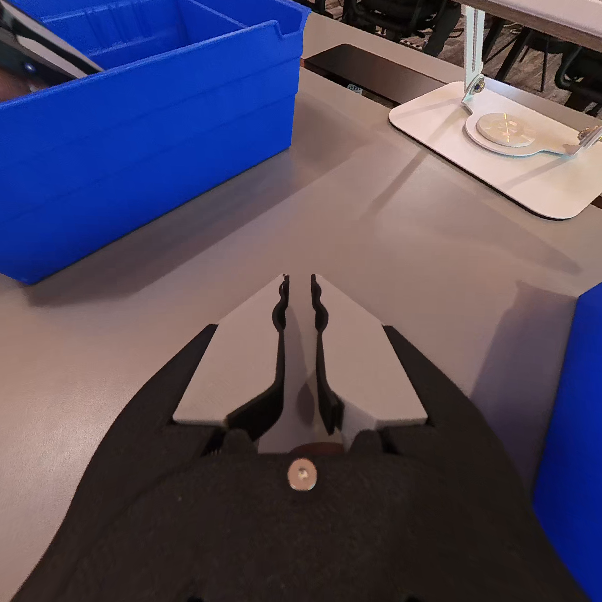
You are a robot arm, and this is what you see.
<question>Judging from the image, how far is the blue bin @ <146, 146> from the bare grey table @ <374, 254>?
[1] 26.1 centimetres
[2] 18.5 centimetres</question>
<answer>2</answer>
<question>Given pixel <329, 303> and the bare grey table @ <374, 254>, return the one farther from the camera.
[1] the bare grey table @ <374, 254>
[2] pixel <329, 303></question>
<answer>1</answer>
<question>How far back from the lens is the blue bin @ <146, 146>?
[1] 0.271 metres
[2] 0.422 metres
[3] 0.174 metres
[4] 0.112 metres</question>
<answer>3</answer>
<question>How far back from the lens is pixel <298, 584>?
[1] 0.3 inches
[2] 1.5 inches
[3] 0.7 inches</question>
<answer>2</answer>
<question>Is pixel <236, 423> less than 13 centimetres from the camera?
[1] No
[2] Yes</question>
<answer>2</answer>
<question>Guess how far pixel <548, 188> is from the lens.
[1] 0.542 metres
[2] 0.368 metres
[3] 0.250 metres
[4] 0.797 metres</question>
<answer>3</answer>
